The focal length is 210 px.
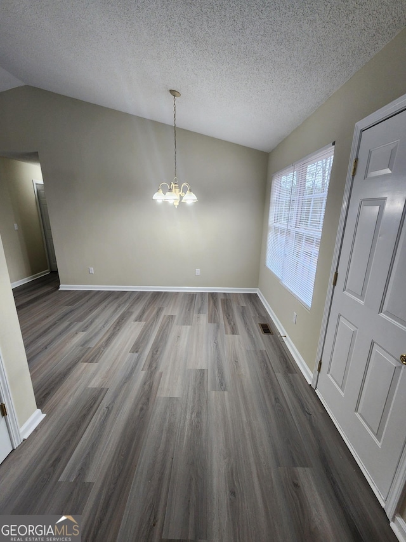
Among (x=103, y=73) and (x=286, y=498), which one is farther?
(x=103, y=73)

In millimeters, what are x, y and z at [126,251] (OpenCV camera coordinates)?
(-1500, -374, 4051)

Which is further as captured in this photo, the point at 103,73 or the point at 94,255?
the point at 94,255

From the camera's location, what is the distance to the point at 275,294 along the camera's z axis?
3148 millimetres

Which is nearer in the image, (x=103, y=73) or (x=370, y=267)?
(x=370, y=267)

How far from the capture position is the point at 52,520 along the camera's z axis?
1062 millimetres

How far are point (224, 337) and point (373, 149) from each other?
2.28m

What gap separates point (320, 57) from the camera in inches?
53.6

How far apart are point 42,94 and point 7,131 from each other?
34.1 inches

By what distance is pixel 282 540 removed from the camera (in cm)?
101

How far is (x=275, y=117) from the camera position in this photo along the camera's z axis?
7.52 feet

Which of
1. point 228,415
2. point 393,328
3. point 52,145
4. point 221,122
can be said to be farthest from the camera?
point 52,145

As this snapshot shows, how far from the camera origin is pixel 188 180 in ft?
12.2

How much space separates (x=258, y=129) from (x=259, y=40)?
4.75 ft

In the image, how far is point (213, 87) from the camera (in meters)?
2.06

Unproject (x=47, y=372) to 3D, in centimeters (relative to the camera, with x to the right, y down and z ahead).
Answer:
(-156, 102, 207)

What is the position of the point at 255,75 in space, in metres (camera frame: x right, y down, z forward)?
(0.44, -1.63, 1.72)

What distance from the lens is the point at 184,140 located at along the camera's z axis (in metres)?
3.58

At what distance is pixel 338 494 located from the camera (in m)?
1.19

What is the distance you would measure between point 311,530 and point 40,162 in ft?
17.5

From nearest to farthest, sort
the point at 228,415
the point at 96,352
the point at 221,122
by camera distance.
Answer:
1. the point at 228,415
2. the point at 96,352
3. the point at 221,122

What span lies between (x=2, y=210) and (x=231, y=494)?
562 centimetres

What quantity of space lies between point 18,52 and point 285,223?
12.4 ft
